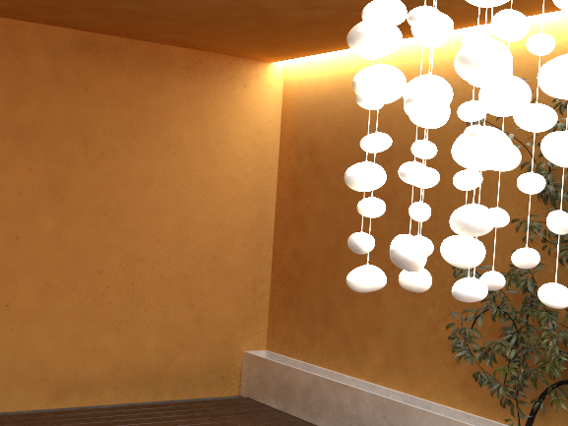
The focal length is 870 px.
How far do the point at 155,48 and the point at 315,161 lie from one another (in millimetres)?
1656

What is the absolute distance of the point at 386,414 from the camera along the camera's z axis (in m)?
6.30

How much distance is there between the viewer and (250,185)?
7.78 meters

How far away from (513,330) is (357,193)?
208cm

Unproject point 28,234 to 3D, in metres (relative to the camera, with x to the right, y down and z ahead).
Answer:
(-1.97, 0.17, 6.59)

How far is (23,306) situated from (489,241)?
11.4ft

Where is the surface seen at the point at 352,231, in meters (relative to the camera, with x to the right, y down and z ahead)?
(0.55, 0.15, 7.08)

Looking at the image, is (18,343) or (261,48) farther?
(261,48)

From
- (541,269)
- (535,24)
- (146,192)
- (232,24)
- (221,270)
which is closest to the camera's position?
(541,269)

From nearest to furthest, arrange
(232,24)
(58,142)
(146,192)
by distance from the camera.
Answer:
(232,24), (58,142), (146,192)

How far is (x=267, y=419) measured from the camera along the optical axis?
6.97 m

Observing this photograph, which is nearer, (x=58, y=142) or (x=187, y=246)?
(x=58, y=142)

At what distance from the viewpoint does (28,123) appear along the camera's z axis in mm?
6554

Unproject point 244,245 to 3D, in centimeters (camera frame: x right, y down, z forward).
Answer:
(-35, 29, 777)

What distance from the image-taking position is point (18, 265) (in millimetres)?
6553

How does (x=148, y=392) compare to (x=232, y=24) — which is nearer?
(x=232, y=24)

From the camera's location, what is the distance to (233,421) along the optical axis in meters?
6.81

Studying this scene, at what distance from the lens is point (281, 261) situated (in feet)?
25.7

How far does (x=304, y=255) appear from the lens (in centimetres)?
757

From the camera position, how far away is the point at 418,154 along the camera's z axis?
2.76m

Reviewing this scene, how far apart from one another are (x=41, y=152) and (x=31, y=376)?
175 centimetres

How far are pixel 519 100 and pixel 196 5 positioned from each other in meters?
3.47

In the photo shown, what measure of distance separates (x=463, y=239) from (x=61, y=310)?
4.85 m
